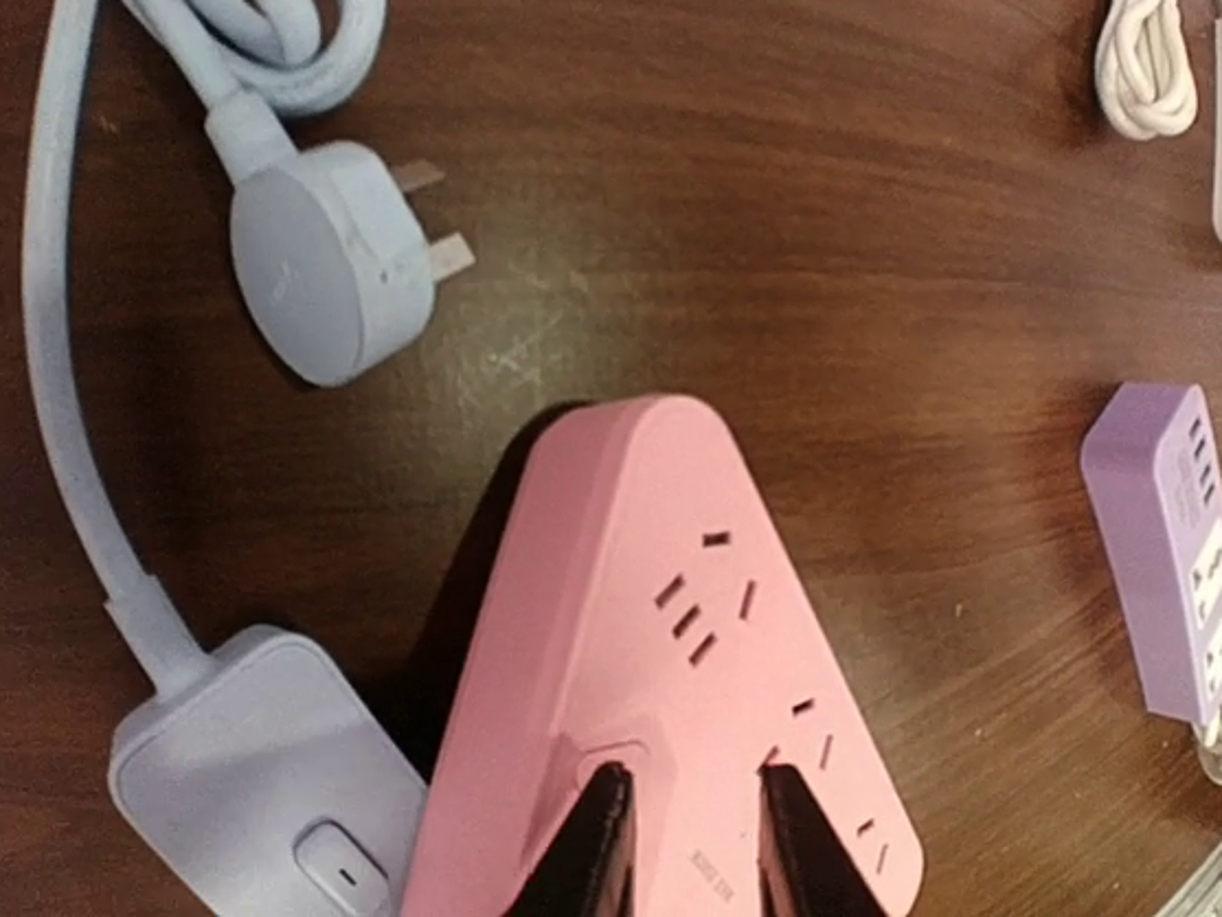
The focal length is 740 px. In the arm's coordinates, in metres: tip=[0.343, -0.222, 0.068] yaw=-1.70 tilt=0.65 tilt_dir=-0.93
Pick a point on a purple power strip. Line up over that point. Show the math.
Purple power strip: pixel (1150, 468)
Going straight down, the gripper lands at: (642, 747)
Gap right in the picture ≈ 0.187 m
Gap up in the picture ≈ 0.037 m
Picture right, in the arm's axes = (cos(yaw), sin(yaw)) = (cos(-1.70), sin(-1.70)) = (-0.129, -0.992)
Picture up, in the arm's axes = (-sin(yaw), cos(yaw)) = (0.992, -0.129)
Move = gap right × picture right + gap up × picture up = 0.187 × (-0.129, -0.992) + 0.037 × (0.992, -0.129) = (0.013, -0.190) m
Target = tip + move = (0.343, -0.222) + (0.013, -0.190) = (0.356, -0.412) m
Length of the move = √(0.013² + (-0.190)²) = 0.190 m
Already lined up (within 0.02 m)? 0.190 ≥ 0.02, so no
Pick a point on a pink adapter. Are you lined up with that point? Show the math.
Pink adapter: pixel (650, 641)
Going straight down, the gripper lands at: (642, 747)
Gap right in the picture ≈ 0.003 m
Gap up in the picture ≈ 0.017 m
Picture right, in the arm's axes = (cos(yaw), sin(yaw)) = (cos(-1.70), sin(-1.70)) = (-0.129, -0.992)
Picture up, in the arm's axes = (-sin(yaw), cos(yaw)) = (0.992, -0.129)
Move = gap right × picture right + gap up × picture up = 0.003 × (-0.129, -0.992) + 0.017 × (0.992, -0.129) = (0.016, -0.005) m
Target = tip + move = (0.343, -0.222) + (0.016, -0.005) = (0.359, -0.227) m
Length of the move = √(0.016² + (-0.005)²) = 0.017 m
Lined up (within 0.02 m)? 0.017 < 0.02, so yes
